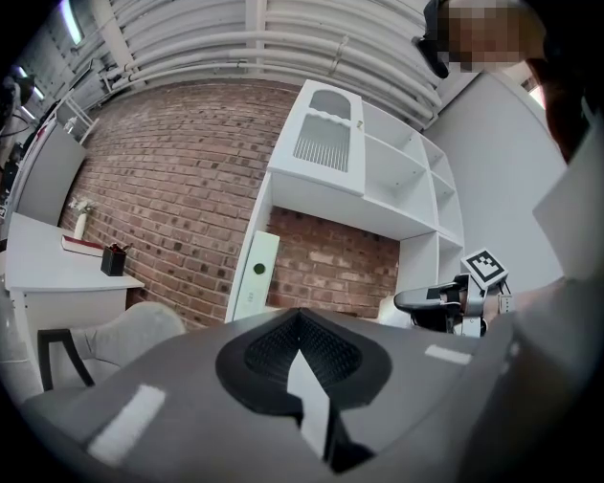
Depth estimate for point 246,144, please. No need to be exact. 28 in
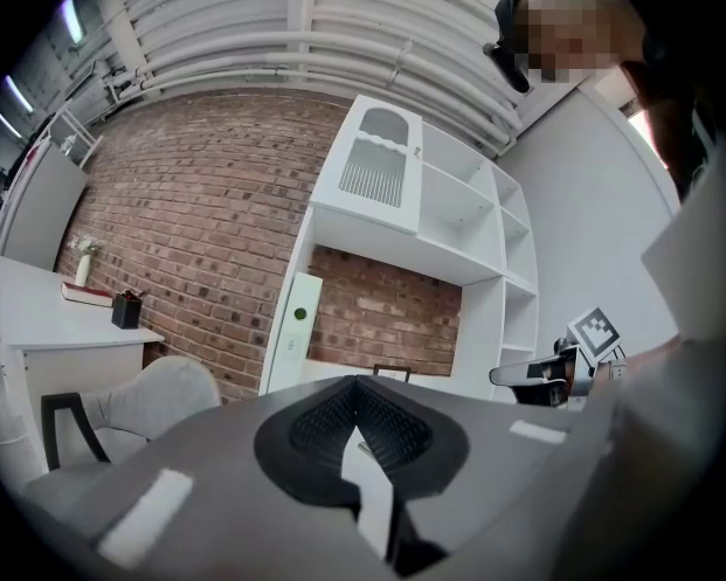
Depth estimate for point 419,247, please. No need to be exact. 21 in
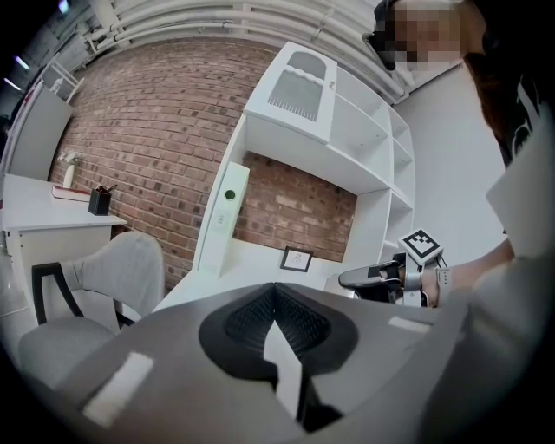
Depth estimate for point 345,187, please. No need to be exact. 27 in
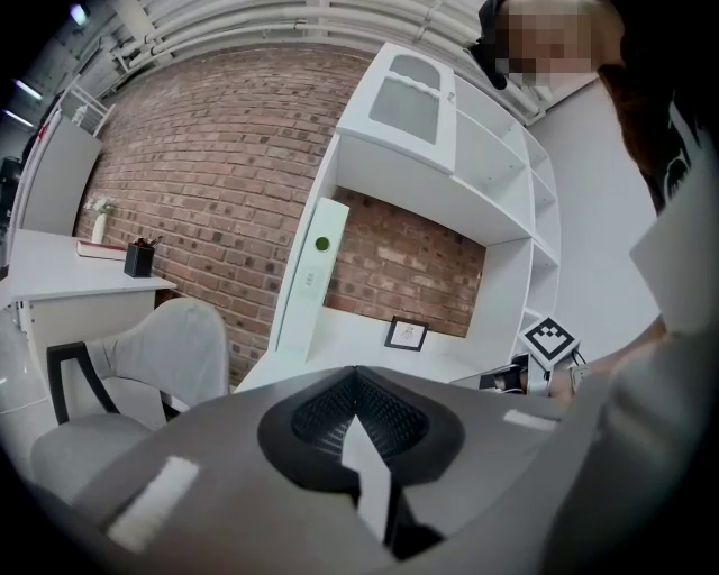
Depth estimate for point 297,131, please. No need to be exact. 23 in
